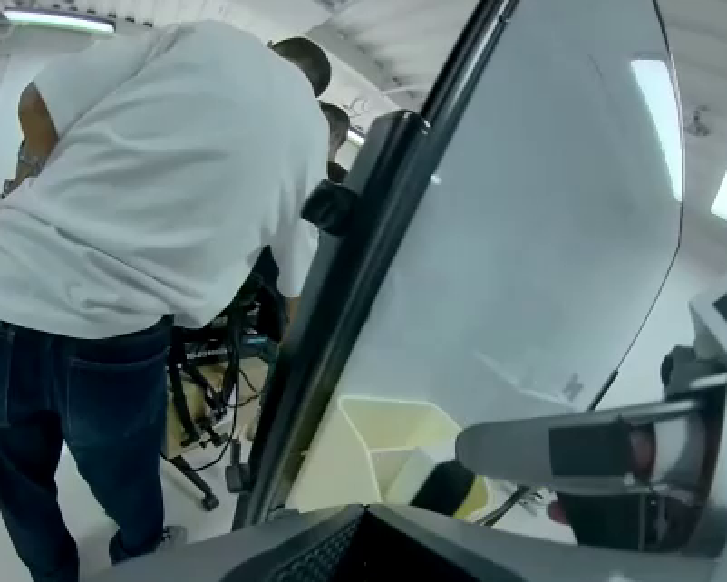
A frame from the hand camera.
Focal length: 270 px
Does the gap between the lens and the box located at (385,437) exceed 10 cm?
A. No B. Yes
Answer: B
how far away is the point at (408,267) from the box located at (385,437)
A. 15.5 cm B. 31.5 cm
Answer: A
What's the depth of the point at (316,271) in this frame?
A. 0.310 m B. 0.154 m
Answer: B
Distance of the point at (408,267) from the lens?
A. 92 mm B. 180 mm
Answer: B
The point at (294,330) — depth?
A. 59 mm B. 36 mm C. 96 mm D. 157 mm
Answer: D
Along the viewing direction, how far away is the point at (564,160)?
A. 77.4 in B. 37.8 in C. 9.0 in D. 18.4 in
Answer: C
